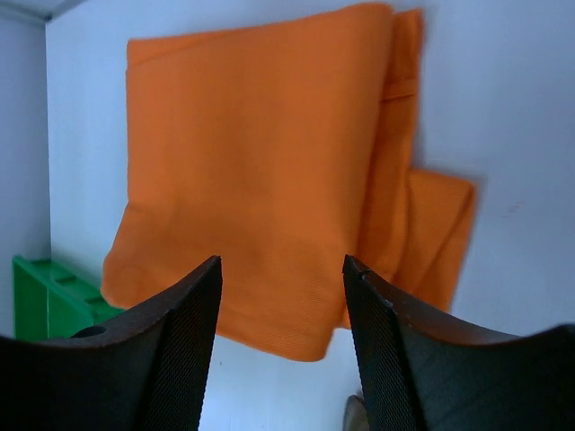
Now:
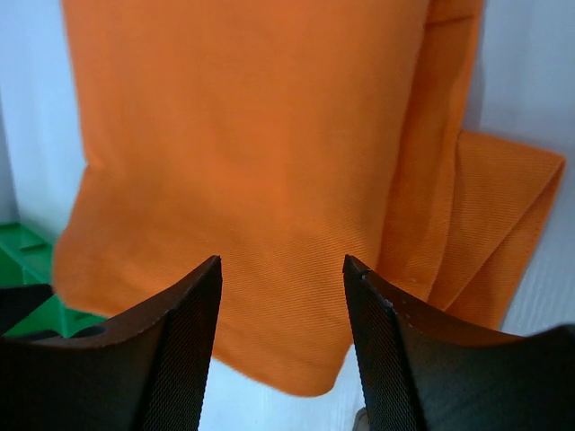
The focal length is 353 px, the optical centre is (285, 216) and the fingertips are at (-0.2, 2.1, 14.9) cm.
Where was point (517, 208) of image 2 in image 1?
[449, 221]
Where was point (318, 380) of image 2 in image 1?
[312, 346]
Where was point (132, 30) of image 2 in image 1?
[178, 100]
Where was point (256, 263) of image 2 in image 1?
[266, 266]
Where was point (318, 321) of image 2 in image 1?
[312, 302]
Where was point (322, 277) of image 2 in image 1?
[316, 271]
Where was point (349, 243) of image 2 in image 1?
[334, 245]
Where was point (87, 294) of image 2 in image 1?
[133, 296]
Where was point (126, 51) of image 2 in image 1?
[171, 115]
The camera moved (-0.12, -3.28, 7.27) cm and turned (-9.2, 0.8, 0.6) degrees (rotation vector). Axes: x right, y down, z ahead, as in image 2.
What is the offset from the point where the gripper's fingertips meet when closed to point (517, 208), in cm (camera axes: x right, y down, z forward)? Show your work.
Same point in image 1: (449, 221)
Lens distortion: small
Without the rotation = (449, 221) rotated by (9.2, -0.8, -0.6) degrees = (445, 162)
Disparity in x = 445 - 517 = -72 px
Pixels from centre = 445 - 285 = 160 px
Depth = (focal length × move right - pixels from centre × move ahead) / disparity = (353 × (-0.12) - 160 × 7.27) / (-72) = (-42.36 - 1163.2) / (-72) = -1205.56 / (-72) = 16.7 cm
Right of the camera = (x - centre x) × depth / focal length = (517 - 285) × 16.7 / 353 = 11.0 cm
Down from the camera = (y - centre y) × depth / focal length = (208 - 216) × 16.7 / 353 = -0.4 cm
From the fingertips = (right, down, depth) - fingertips = (11.0, -0.4, 16.7) - (-0.2, 2.1, 14.9) = (11.2, -2.5, 1.8) cm
If I closed now, would that point be between the fingertips? no
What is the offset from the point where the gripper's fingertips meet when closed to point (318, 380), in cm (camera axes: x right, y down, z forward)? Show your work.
Same point in image 1: (312, 346)
Lens distortion: small
Without the rotation = (312, 346) rotated by (9.2, -0.8, -0.6) degrees = (307, 284)
Disparity in y = 284 - 380 = -96 px
Pixels from centre = 284 - 216 = 68 px
Depth = (focal length × move down - pixels from centre × move ahead) / disparity = (353 × (-3.28) - 68 × 7.27) / (-96) = (-1157.84 - 494.36) / (-96) = -1652.2 / (-96) = 17.2 cm
Right of the camera = (x - centre x) × depth / focal length = (318 - 285) × 17.2 / 353 = 1.6 cm
Down from the camera = (y - centre y) × depth / focal length = (380 - 216) × 17.2 / 353 = 8.0 cm
From the fingertips = (right, down, depth) - fingertips = (1.6, 8.0, 17.2) - (-0.2, 2.1, 14.9) = (1.8, 5.9, 2.3) cm
If I closed now, would that point be between the fingertips? no
